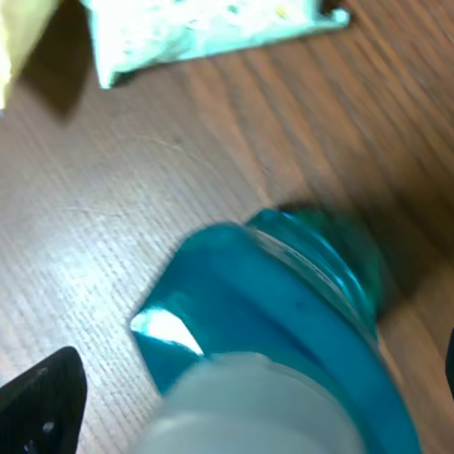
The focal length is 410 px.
Input: Suppose someone mistakenly exchanged the positions of the pale green crinkled plastic packet at pixel (148,32) and the teal bottle at pixel (269,289). Would the pale green crinkled plastic packet at pixel (148,32) end up on the right or left of the teal bottle at pixel (269,289) from this camera's view?
Output: right
Input: Suppose the pale green crinkled plastic packet at pixel (148,32) is pushed on its left side, camera view. Does it slide toward the teal bottle at pixel (269,289)?
Output: yes
